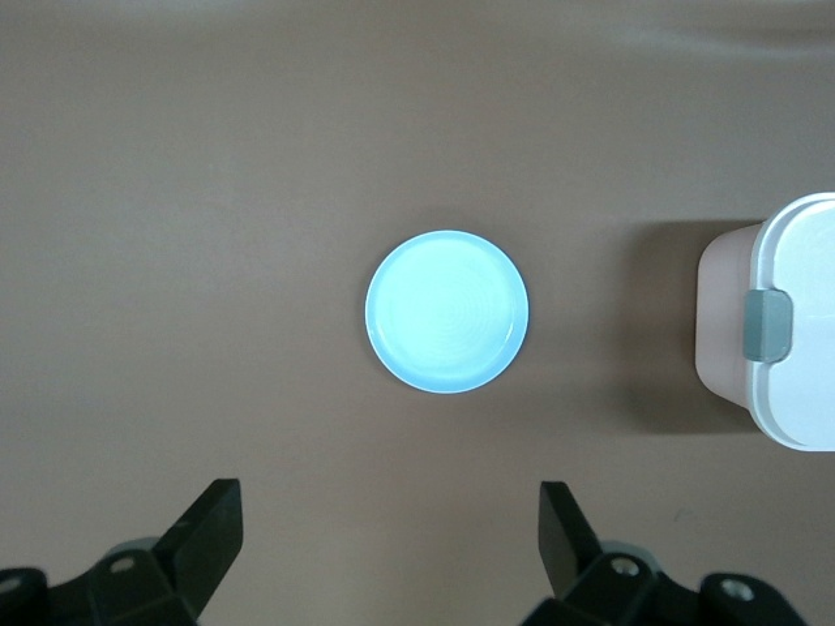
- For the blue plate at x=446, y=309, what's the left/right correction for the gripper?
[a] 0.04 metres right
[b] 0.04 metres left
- [a] 0.04 metres right
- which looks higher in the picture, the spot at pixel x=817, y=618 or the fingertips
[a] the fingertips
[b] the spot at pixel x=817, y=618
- [a] the fingertips
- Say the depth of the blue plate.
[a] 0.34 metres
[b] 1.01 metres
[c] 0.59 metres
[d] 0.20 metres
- [c] 0.59 metres
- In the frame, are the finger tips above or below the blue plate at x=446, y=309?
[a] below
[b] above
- [a] below
